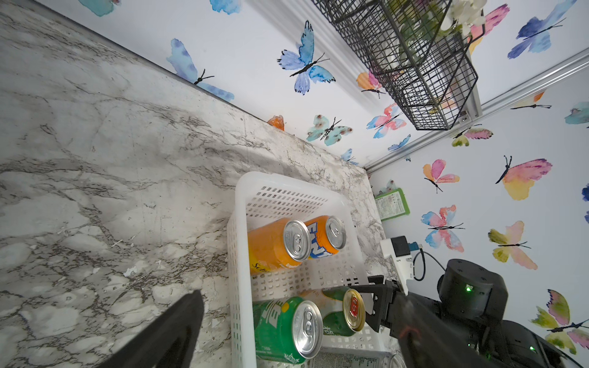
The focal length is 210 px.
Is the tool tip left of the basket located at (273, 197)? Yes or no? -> no
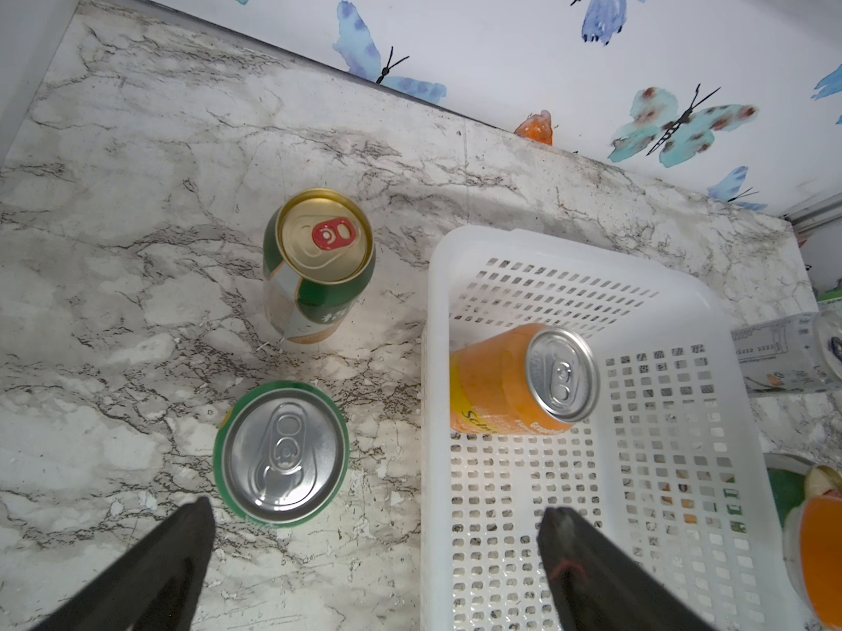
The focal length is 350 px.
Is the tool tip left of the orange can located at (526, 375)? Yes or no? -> yes
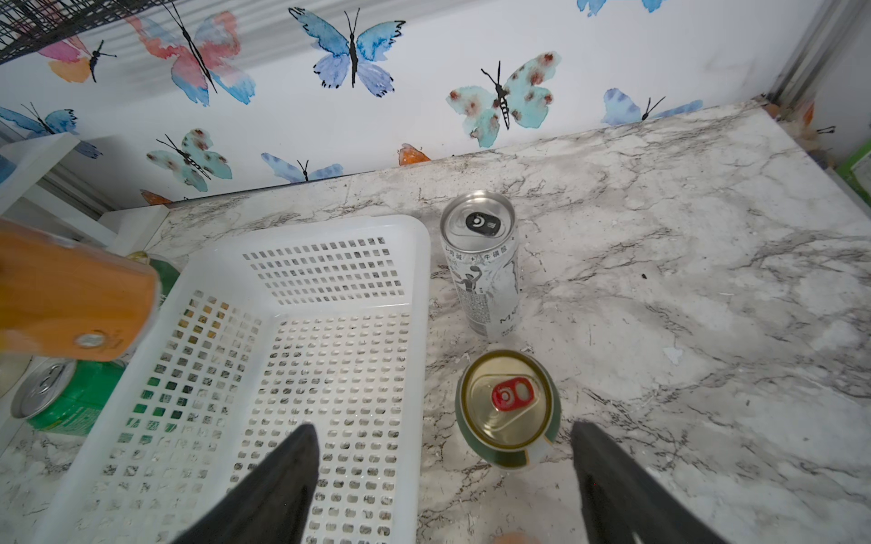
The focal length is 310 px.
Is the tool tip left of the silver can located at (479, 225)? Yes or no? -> yes
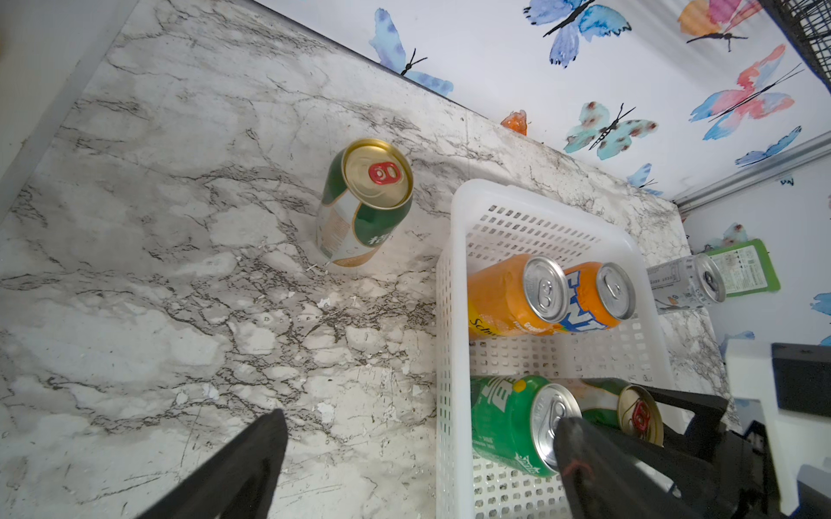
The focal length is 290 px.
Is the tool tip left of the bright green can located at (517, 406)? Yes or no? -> yes
